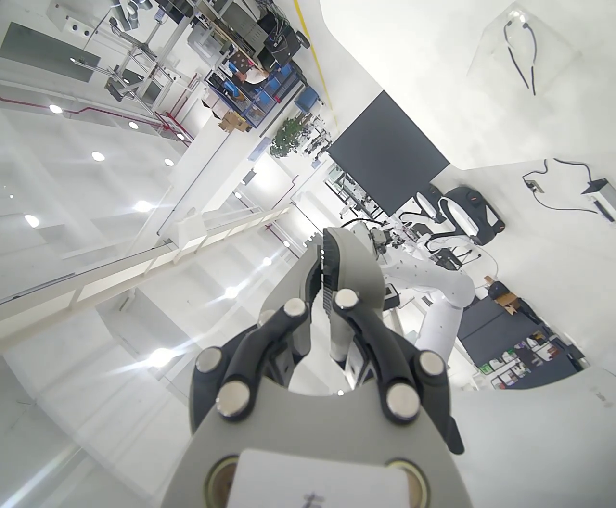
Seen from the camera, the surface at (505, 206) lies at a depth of 231.0 centimetres.
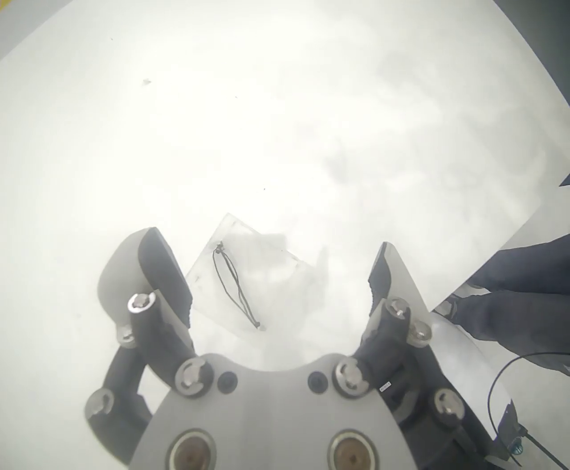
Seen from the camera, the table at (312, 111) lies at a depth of 24.2 centimetres.
